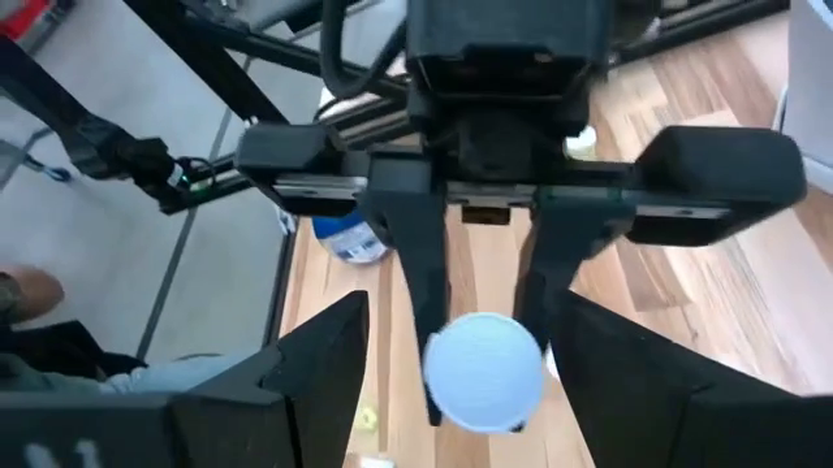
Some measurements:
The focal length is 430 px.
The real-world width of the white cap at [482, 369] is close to 0.027m.
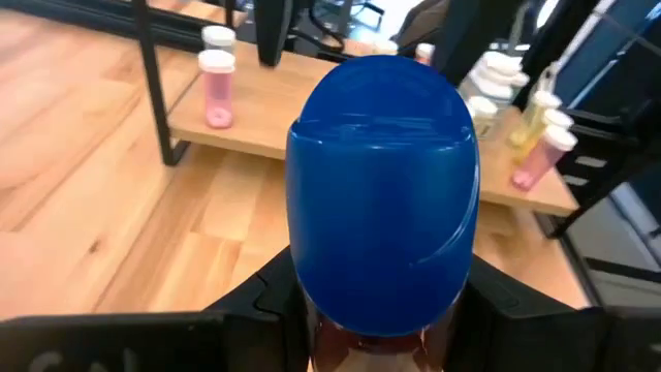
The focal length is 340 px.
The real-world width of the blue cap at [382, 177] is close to 0.036m.
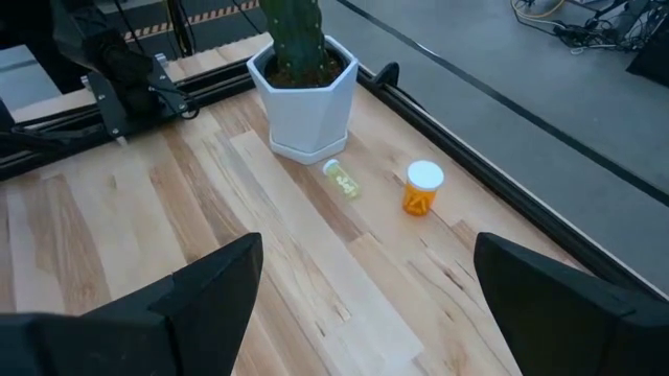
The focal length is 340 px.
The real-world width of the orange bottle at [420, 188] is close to 0.039m.
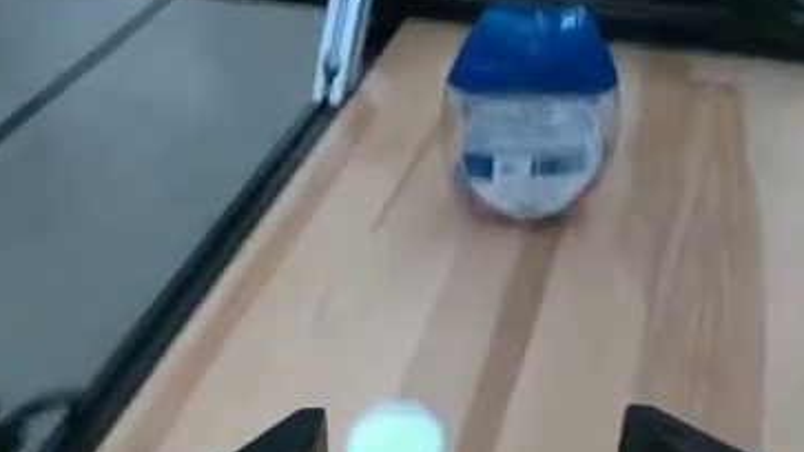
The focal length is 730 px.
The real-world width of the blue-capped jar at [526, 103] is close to 0.067m.
